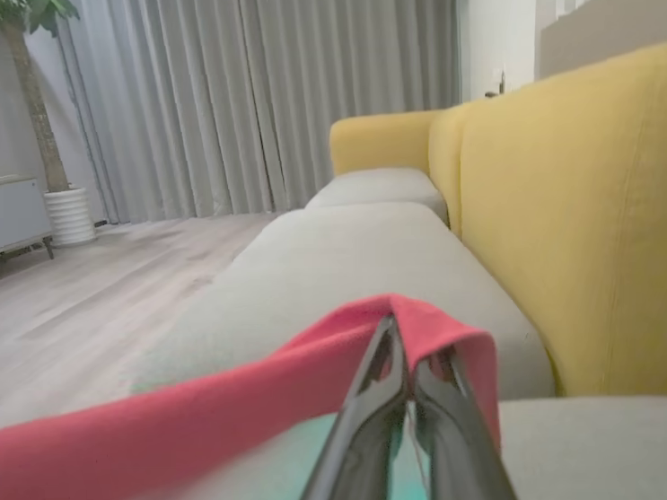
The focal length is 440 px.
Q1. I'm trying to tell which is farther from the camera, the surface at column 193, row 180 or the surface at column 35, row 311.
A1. the surface at column 193, row 180

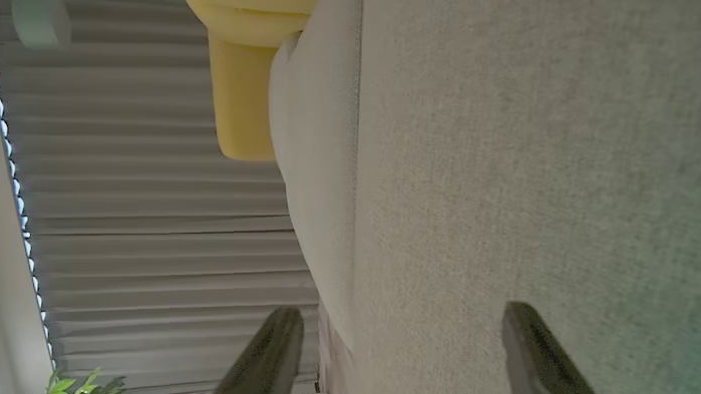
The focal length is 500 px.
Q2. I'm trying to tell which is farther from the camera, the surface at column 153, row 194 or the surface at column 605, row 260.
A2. the surface at column 153, row 194

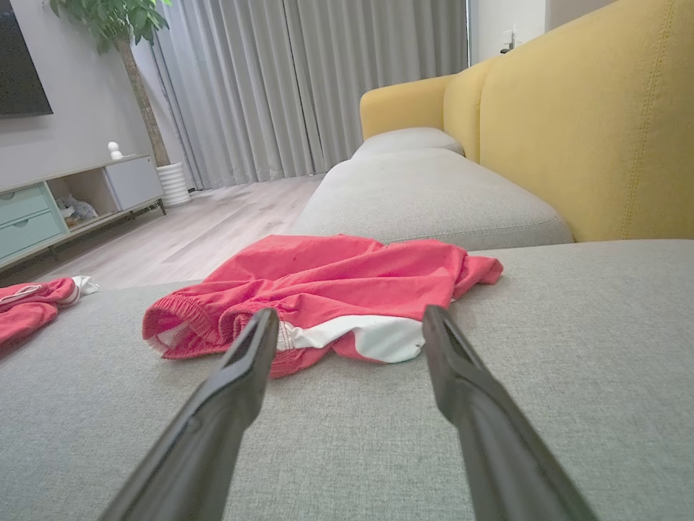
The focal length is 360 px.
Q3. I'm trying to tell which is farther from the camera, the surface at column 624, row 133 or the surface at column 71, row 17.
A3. the surface at column 71, row 17

